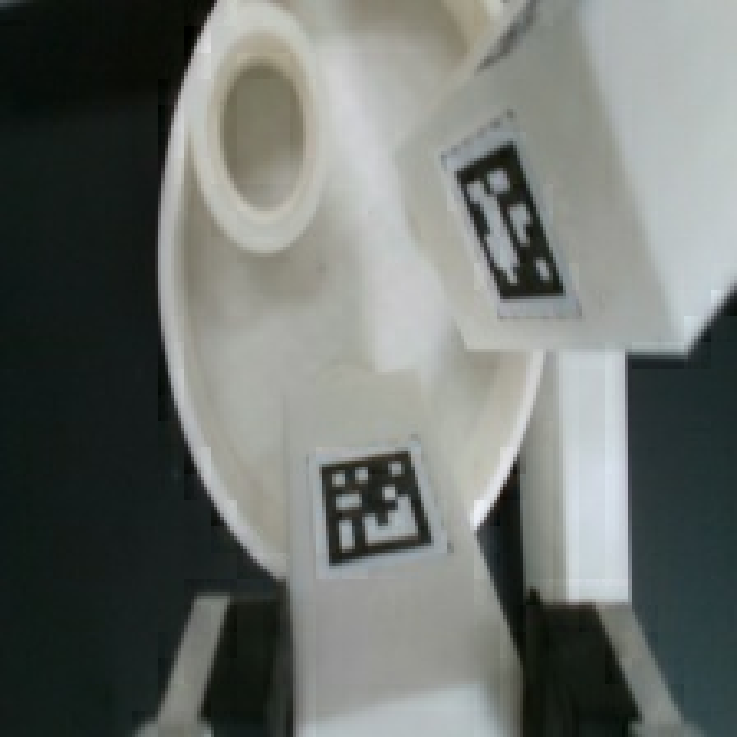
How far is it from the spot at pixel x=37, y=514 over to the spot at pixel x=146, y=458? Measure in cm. 3.2 cm.
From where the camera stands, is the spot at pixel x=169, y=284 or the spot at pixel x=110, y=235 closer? The spot at pixel x=169, y=284.
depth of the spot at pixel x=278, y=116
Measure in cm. 14.7 cm.
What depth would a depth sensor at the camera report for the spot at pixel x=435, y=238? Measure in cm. 12.8 cm.
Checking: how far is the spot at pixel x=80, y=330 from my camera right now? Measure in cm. 14.9 cm.
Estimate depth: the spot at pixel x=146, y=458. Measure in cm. 15.6 cm.
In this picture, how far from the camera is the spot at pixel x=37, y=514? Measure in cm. 15.3 cm.
